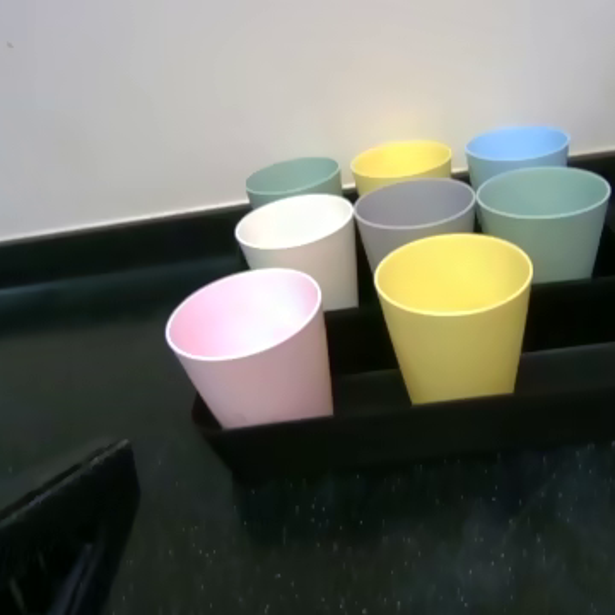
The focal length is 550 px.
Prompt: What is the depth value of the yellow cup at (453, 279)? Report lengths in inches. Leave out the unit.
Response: 12.8

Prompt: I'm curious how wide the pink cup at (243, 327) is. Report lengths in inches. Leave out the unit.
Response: 2.8

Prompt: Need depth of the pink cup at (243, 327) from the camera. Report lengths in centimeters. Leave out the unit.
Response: 31.3

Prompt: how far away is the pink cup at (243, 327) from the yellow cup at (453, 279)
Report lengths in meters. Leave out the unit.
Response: 0.124

